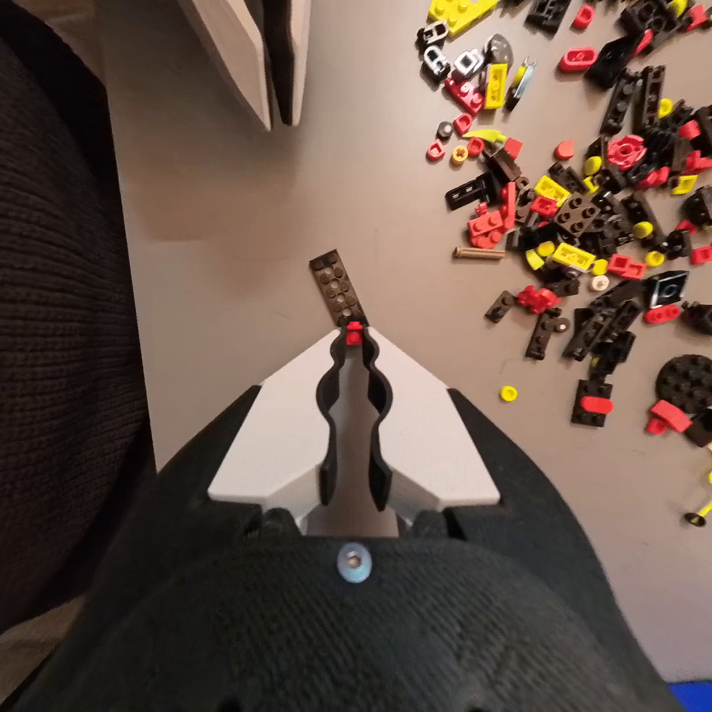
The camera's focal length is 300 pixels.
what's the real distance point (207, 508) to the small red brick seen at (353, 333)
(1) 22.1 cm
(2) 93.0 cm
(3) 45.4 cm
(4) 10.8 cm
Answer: (4) 10.8 cm
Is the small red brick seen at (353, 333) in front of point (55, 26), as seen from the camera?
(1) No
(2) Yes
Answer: (2) Yes
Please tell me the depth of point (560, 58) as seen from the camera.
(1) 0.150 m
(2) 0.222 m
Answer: (1) 0.150 m
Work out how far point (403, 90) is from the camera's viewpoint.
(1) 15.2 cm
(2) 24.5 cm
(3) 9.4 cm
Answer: (1) 15.2 cm
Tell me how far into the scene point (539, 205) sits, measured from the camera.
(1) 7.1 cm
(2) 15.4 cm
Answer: (2) 15.4 cm
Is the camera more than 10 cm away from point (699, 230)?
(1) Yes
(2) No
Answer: (1) Yes
